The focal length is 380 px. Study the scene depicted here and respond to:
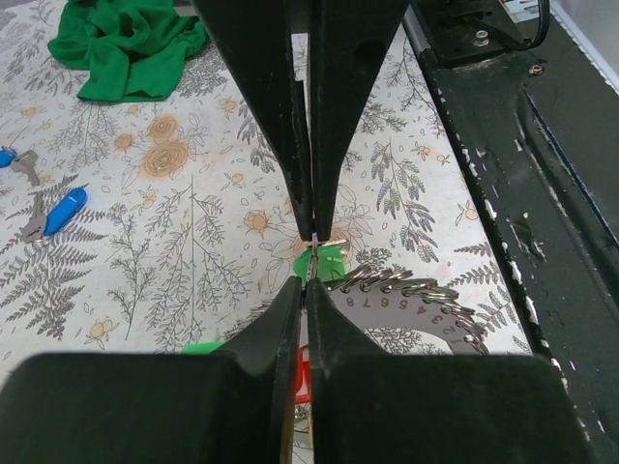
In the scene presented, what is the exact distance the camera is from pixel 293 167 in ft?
0.384

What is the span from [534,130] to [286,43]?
0.840ft

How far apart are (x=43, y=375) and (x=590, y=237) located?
275mm

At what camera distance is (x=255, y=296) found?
249 mm

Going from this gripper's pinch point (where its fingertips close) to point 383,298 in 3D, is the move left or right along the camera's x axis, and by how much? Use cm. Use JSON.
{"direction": "right", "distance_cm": 3.2}

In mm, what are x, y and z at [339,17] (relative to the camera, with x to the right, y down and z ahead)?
(6, -46, 78)

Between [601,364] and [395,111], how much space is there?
221mm

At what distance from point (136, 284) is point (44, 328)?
7.1 centimetres

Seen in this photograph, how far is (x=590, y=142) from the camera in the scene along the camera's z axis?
257 mm

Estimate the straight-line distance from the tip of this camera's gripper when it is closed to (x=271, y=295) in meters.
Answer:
0.103

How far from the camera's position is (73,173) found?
0.342 m

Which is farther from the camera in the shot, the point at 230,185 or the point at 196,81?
the point at 196,81

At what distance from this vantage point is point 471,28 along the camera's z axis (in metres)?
0.330

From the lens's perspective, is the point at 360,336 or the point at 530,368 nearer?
the point at 530,368

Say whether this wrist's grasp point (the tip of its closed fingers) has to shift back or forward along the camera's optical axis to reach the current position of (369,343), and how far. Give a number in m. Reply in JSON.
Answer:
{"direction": "back", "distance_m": 0.065}

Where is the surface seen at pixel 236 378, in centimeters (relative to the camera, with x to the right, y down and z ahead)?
(-0.8, 1.4, 3.8)

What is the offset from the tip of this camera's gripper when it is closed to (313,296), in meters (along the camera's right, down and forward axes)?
(0.004, 0.000, -0.028)

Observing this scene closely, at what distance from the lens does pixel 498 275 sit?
0.746 feet

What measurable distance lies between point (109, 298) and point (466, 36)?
0.361 meters

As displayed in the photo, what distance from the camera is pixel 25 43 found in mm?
483

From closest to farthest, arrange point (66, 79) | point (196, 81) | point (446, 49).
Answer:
point (446, 49)
point (196, 81)
point (66, 79)

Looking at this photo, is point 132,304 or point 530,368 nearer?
point 530,368

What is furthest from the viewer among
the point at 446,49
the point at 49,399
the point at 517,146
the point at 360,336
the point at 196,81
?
the point at 196,81

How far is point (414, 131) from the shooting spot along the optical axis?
0.295 metres

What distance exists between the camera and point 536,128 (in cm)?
27.4

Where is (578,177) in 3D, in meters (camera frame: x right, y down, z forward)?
(0.176, -0.039, 0.246)

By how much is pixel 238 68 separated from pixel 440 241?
19.2 cm
